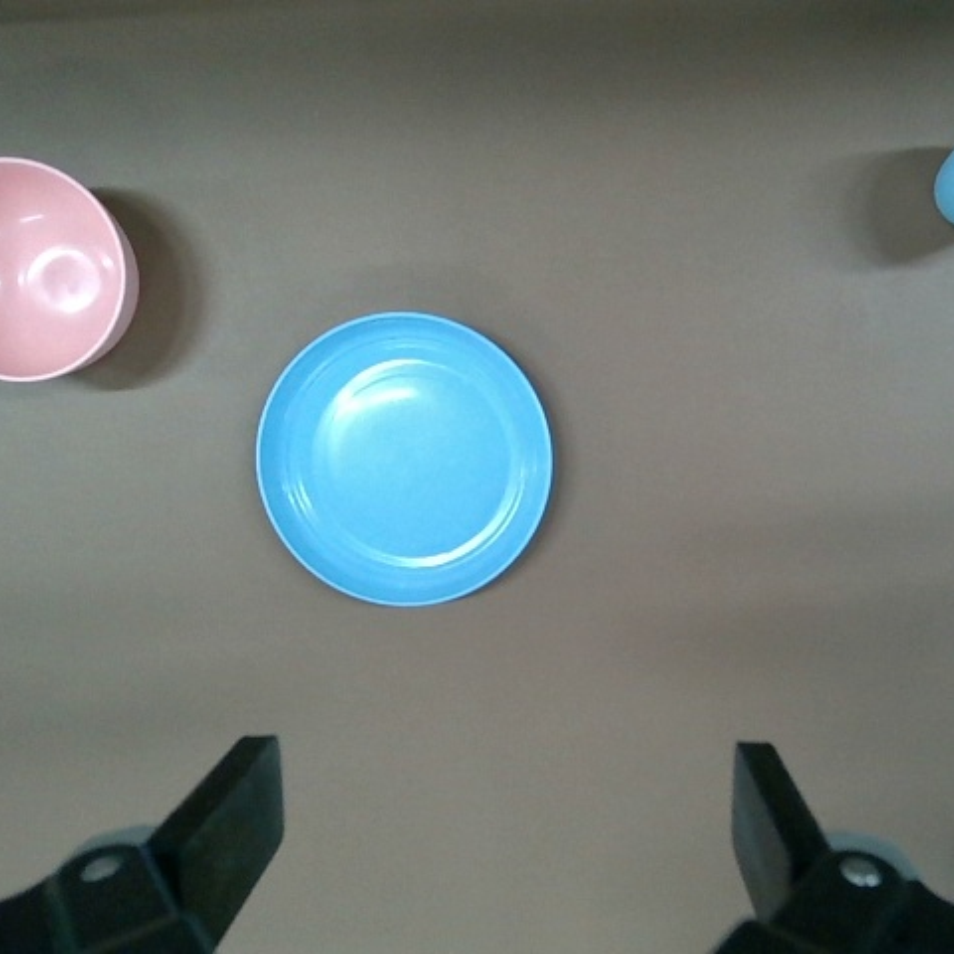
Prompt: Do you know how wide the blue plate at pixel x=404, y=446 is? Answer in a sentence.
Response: From the image, the width of the blue plate at pixel x=404, y=446 is estimated at 20.0 centimetres.

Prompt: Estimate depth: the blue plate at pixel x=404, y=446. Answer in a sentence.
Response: Relative to the camera, the blue plate at pixel x=404, y=446 sits at a depth of 53.7 centimetres.

